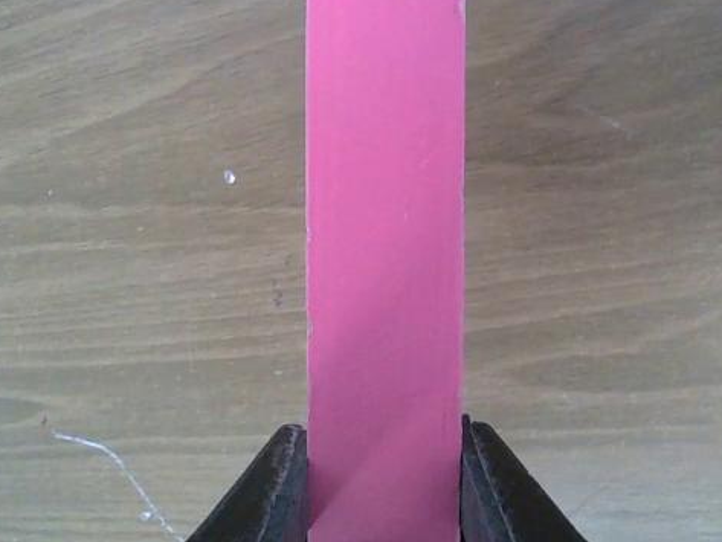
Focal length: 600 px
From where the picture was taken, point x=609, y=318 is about 13.6 centimeters away.
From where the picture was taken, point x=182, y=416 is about 17.6 centimeters away.
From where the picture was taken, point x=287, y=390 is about 16.4 centimeters away.
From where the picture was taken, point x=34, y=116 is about 18.0 centimeters away.
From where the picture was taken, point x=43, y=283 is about 18.6 centimeters away.
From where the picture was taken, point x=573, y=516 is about 14.4 centimeters away.
